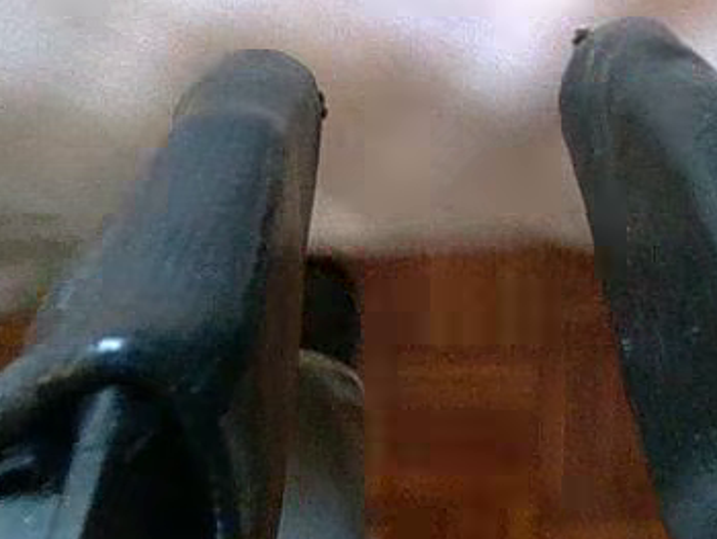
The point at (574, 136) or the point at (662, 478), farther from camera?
point at (574, 136)
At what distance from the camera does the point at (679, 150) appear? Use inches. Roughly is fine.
3
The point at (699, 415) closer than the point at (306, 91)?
Yes.
